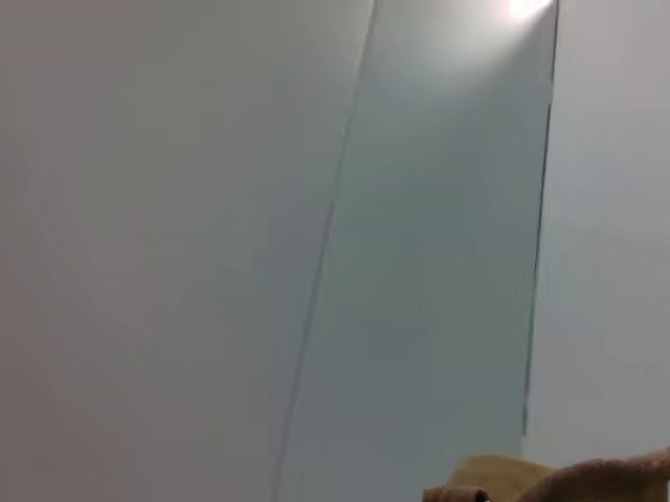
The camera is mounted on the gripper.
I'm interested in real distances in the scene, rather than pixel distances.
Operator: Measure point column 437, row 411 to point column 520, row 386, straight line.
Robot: Somewhere around 19 cm.
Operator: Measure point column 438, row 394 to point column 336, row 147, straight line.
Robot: Somewhere around 29 cm.
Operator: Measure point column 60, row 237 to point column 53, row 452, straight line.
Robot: Somewhere around 15 cm.
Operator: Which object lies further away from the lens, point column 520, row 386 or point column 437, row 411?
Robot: Looks like point column 520, row 386.
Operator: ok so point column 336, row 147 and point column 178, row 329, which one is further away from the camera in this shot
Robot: I'd go with point column 336, row 147.
